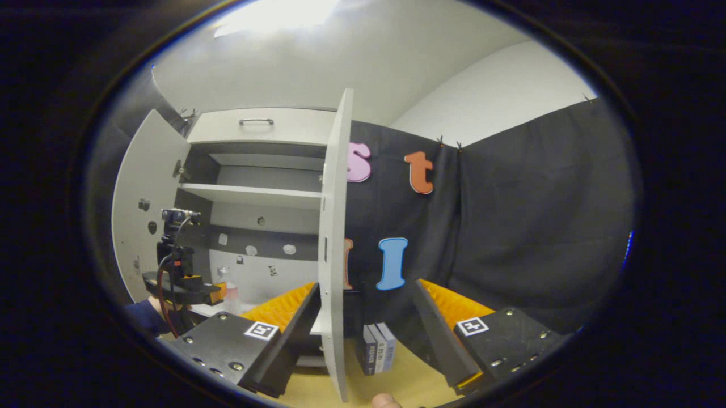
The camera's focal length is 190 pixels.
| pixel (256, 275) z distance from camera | 61.0 centimeters |
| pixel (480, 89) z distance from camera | 86.3 centimeters |
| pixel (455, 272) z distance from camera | 86.7 centimeters |
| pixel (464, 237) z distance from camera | 88.8 centimeters |
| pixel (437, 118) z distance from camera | 133.7 centimeters |
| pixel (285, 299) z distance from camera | 10.9 centimeters |
